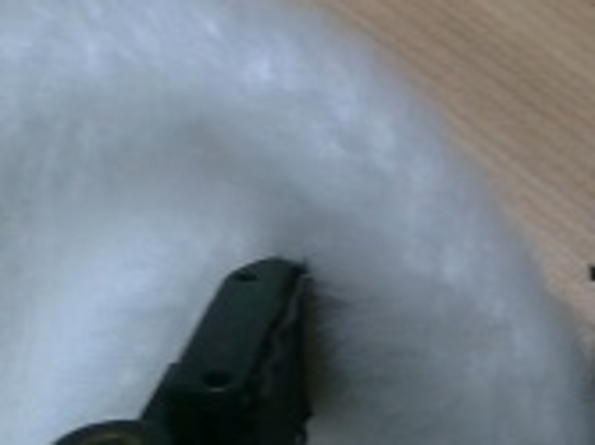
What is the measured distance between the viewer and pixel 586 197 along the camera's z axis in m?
0.125

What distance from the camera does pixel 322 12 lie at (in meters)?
0.139

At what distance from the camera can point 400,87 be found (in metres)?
0.133

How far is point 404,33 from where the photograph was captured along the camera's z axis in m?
0.136

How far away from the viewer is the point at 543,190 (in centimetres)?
12.6

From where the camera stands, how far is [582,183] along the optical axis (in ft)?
0.413

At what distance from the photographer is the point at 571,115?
0.129 metres

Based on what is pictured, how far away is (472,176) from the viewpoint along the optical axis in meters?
0.125

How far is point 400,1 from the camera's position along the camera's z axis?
13.7 centimetres
